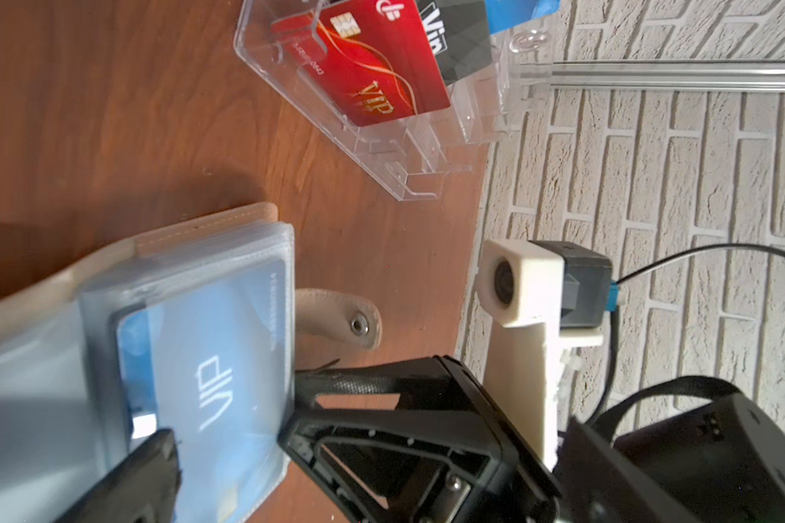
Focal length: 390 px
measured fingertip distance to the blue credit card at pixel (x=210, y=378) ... 5.1 centimeters
